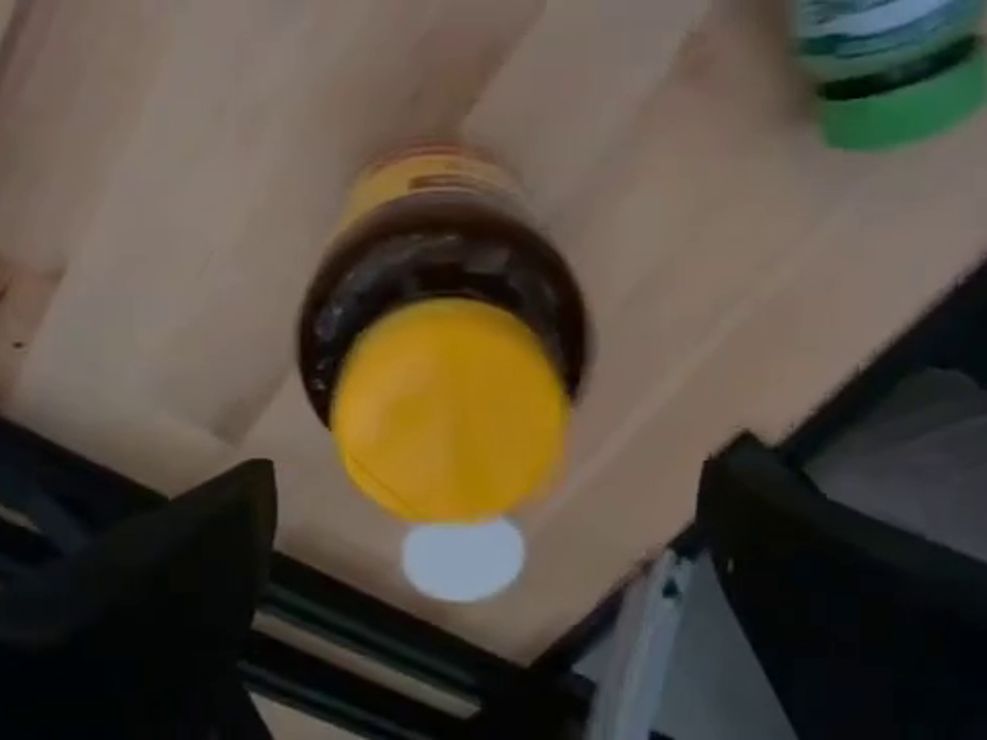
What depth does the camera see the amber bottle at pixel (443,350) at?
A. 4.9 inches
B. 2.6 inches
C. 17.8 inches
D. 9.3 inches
A.
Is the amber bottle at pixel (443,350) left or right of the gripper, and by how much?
Left by 0.4 inches.
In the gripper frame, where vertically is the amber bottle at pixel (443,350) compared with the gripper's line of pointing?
Up by 0.7 inches.
